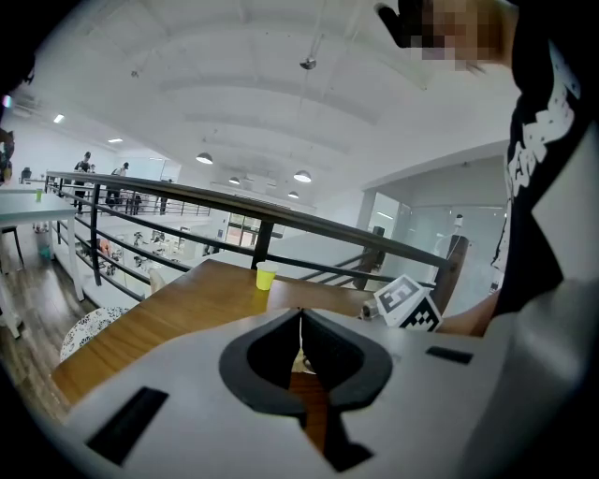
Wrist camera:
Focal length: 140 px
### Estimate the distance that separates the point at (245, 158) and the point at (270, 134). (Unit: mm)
It comes to 1186mm.

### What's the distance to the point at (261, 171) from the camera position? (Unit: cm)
Looks like 438.4cm.

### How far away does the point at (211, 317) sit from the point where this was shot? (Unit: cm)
Roughly 26.2cm from the viewpoint.

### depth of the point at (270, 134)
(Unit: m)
Depth: 3.422m.

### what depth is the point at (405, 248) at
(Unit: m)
About 0.676m.

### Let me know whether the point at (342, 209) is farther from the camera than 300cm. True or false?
true

